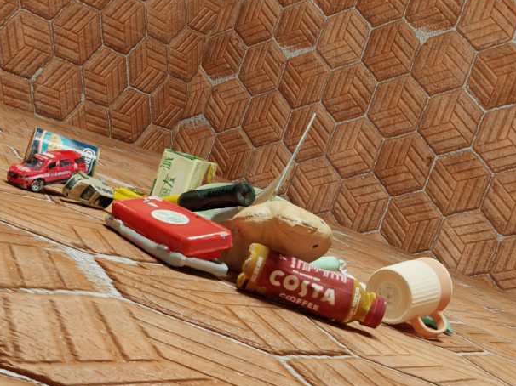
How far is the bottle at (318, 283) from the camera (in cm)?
92.4
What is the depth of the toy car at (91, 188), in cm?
113.1
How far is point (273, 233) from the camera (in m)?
0.934
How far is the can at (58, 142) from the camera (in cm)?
130.0
